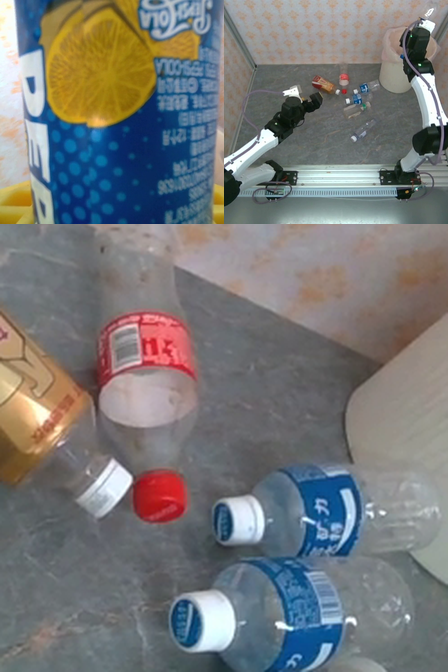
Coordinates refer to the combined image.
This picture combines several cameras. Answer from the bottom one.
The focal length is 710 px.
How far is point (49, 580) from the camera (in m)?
0.368
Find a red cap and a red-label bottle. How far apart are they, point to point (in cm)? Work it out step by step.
Red cap: pixel (160, 499), depth ≈ 38.8 cm
Red-label bottle: pixel (144, 351), depth ≈ 42.7 cm
Gap across the image ≈ 8.6 cm
Depth gap = 42.7 - 38.8 = 3.9 cm
Distance = √(gap across the image² + depth gap²) = √(8.6² + 3.9²) = 9.4 cm
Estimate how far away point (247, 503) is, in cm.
44.2
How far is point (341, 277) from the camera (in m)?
0.664
